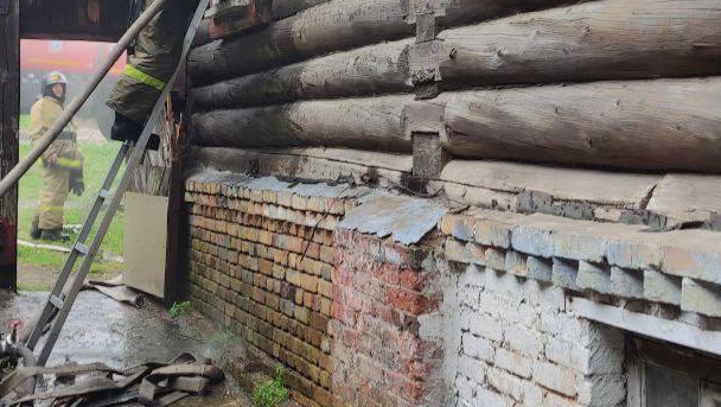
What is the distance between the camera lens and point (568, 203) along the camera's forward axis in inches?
120

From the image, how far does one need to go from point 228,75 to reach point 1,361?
2.82 m

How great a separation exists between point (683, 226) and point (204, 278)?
4.95m

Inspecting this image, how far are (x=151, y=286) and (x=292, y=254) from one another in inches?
122

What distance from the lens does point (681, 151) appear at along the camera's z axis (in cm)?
265

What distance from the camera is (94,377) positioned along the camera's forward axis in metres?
5.49

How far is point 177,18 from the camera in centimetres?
630

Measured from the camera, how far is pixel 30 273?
9.70 m

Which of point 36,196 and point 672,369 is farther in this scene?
point 36,196

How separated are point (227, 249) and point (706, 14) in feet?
14.6

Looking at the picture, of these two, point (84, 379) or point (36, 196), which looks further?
point (36, 196)

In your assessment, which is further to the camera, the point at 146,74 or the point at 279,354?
the point at 146,74

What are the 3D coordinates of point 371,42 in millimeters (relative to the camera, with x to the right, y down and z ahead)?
(54, -867, 4548)

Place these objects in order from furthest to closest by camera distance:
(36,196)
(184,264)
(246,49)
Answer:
(36,196)
(184,264)
(246,49)

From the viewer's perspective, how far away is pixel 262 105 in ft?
20.3

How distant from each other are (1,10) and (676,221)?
24.4 feet

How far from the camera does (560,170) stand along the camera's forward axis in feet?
10.5

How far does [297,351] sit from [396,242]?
5.30 feet

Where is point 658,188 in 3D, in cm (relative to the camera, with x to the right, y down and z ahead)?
(90, -5, 276)

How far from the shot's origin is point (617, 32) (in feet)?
9.40

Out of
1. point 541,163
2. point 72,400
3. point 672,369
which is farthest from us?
point 72,400

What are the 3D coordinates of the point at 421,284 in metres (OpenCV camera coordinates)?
(0.24, 0.33, 3.59)

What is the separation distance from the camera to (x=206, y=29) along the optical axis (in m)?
6.99
